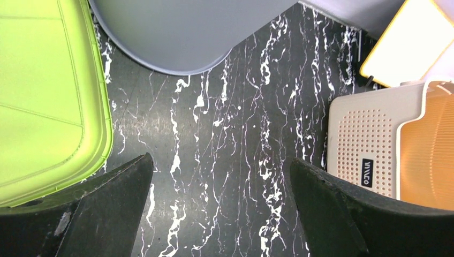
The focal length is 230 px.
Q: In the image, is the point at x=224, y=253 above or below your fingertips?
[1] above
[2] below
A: 2
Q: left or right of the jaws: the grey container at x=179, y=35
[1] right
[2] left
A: 2
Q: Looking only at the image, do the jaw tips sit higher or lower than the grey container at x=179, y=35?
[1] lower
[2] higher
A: 1
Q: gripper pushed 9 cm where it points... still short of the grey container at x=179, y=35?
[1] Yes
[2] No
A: 1
